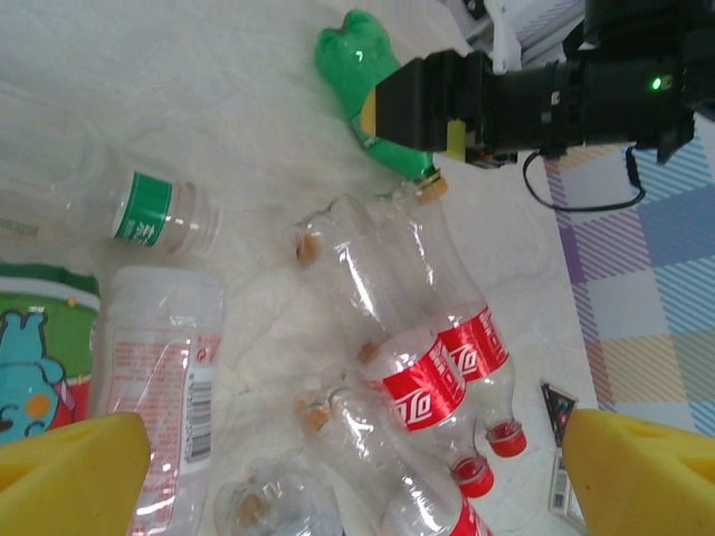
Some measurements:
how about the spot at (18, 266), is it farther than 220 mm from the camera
nope

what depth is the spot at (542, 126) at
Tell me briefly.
263 mm from the camera.

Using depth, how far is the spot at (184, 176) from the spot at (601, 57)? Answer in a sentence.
My estimate is 253 mm.

